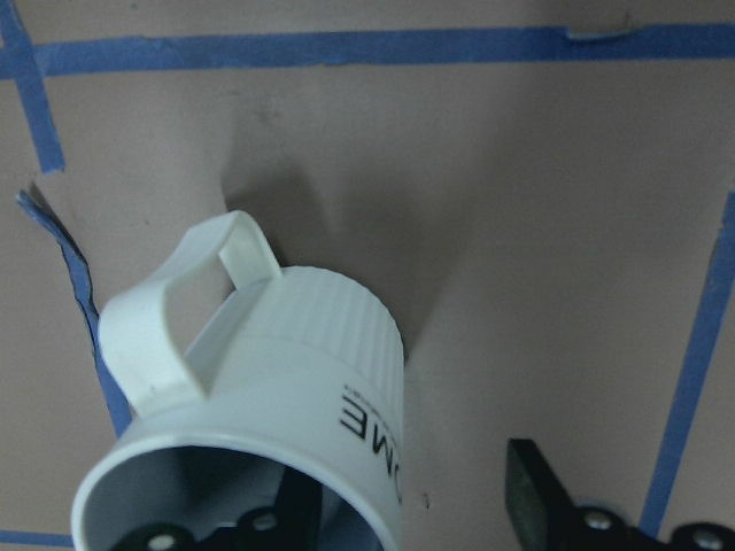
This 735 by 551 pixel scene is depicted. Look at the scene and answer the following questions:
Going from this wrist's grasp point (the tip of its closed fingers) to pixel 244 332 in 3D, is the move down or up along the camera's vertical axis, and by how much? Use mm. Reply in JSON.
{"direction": "up", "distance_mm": 42}

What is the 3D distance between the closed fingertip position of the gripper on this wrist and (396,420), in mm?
15

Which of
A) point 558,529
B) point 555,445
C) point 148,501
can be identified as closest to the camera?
point 558,529

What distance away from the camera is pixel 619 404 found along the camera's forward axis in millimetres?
219

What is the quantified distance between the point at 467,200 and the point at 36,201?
161 mm

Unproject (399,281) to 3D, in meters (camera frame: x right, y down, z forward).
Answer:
(0.011, 0.002, 0.203)

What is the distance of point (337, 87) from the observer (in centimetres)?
17.4

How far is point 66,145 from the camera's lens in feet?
0.622

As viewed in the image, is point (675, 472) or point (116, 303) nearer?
point (116, 303)

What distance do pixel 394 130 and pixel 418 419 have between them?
124 mm

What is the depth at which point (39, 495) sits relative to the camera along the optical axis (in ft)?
0.894

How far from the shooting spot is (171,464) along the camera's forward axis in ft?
0.546

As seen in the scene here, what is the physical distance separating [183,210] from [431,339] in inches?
4.21

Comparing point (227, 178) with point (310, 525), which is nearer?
point (310, 525)

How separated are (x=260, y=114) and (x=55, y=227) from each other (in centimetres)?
9.4

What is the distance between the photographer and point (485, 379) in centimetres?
21.9

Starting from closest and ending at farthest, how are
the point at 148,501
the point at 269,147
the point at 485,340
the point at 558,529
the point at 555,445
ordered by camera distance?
the point at 558,529 → the point at 148,501 → the point at 269,147 → the point at 485,340 → the point at 555,445

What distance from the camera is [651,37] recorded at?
0.526ft

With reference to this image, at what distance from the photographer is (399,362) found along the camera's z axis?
19.2 cm

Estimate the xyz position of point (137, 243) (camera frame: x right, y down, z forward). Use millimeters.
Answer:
(-90, -13, 205)

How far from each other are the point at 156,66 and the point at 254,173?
46 millimetres

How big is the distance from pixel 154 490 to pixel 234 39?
5.57 inches

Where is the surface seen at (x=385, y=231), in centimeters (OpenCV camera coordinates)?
(0.5, -1.7, 19.4)

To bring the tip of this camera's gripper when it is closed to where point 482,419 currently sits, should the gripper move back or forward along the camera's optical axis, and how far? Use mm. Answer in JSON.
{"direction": "forward", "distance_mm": 68}

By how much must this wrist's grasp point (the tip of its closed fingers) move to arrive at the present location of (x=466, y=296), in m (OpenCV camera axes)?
(0.024, -0.050, 0.043)

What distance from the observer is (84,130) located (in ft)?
0.612

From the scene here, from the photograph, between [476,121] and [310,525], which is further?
[476,121]
